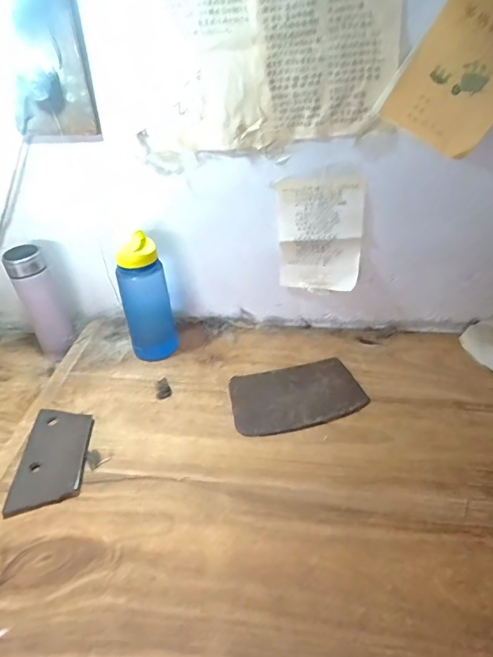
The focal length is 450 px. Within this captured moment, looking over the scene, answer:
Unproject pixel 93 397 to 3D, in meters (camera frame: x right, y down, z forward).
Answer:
(-0.254, 0.114, 0.756)

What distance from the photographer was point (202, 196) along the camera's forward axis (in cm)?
73.4

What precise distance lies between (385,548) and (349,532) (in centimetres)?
4.4

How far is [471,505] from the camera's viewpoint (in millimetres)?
571

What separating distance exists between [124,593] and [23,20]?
0.721 m

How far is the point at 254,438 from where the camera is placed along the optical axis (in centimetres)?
66.5

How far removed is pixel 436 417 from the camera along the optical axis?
2.231 ft

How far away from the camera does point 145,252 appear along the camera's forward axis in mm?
714

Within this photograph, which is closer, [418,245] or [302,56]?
[302,56]

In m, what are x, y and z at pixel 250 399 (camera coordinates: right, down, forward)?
(0.006, 0.114, 0.726)

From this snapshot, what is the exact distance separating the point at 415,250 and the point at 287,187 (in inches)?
9.38

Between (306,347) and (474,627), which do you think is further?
(306,347)

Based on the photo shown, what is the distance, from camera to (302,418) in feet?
2.267

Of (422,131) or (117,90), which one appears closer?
(422,131)

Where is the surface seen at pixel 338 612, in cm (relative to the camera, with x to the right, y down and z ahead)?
(9.8, 30.1, 48.4)

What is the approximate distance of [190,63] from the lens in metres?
0.594

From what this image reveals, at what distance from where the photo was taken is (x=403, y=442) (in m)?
0.655

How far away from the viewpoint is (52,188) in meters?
0.757

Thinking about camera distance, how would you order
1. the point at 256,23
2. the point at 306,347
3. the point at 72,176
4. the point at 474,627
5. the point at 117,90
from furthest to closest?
the point at 306,347, the point at 72,176, the point at 117,90, the point at 256,23, the point at 474,627

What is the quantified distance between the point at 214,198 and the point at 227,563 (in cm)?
52.6

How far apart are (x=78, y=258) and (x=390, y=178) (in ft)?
1.858

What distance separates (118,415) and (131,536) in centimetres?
19.7

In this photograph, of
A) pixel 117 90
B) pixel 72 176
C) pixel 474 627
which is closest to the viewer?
pixel 474 627
